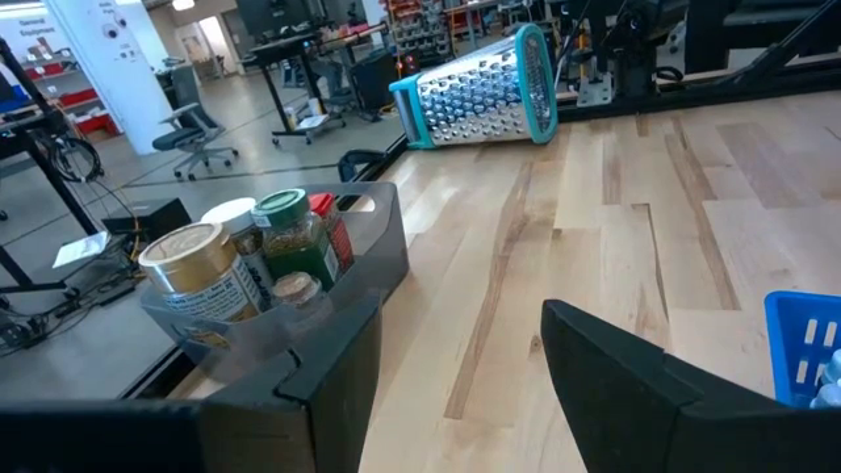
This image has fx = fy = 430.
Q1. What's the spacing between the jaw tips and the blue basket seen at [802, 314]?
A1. 20.0 cm

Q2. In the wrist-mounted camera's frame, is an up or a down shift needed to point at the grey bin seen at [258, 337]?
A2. down

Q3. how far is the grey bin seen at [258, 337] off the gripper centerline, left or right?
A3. 11.7 cm left

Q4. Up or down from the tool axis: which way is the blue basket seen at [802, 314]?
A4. down

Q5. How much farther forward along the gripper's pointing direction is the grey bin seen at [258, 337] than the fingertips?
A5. 13.7 cm

